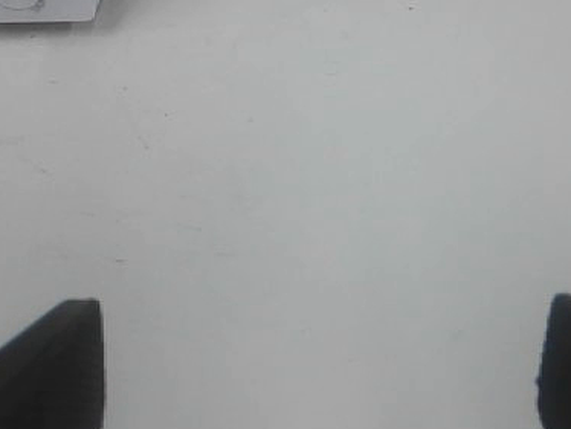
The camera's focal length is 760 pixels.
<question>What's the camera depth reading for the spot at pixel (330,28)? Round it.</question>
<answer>about 21 in</answer>
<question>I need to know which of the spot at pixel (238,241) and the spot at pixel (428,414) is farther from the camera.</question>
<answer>the spot at pixel (238,241)</answer>
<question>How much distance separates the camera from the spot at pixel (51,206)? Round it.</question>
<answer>about 17 in</answer>
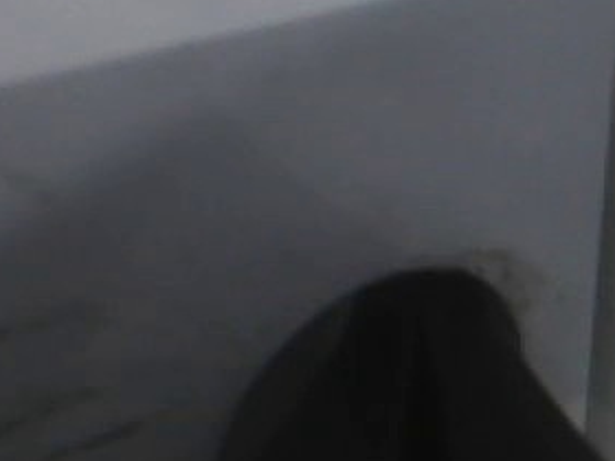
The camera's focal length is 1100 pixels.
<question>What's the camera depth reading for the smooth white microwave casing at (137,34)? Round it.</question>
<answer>about 3 in</answer>
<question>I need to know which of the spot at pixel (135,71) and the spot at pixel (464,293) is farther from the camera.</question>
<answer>the spot at pixel (464,293)</answer>
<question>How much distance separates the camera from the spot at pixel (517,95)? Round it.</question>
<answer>about 4 in</answer>
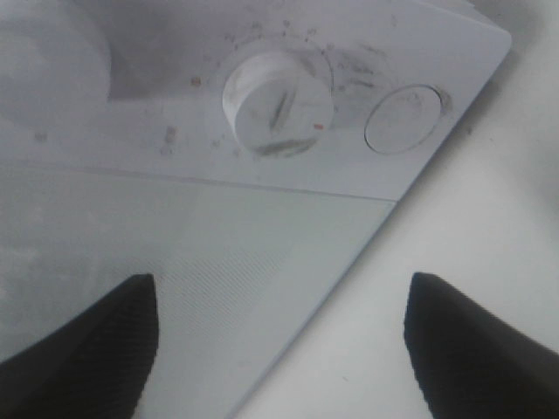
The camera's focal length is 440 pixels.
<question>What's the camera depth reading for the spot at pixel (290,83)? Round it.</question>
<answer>about 6 in</answer>
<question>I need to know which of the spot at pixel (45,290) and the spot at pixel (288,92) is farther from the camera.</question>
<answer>the spot at pixel (45,290)</answer>
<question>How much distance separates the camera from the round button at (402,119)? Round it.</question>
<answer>about 7 in</answer>
